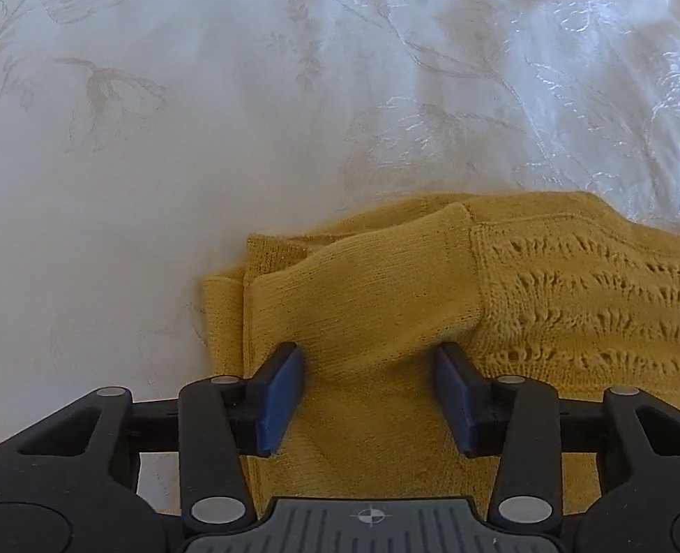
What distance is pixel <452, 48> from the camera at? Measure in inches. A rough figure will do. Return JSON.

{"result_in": 9}

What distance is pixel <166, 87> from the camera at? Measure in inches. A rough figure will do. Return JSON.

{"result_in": 7}

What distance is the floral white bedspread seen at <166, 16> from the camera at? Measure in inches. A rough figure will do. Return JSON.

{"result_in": 8}

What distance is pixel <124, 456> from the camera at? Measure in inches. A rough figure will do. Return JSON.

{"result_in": 3}

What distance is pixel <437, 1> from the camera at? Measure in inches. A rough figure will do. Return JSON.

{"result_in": 9}

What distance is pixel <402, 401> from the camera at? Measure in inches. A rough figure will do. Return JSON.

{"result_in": 6}

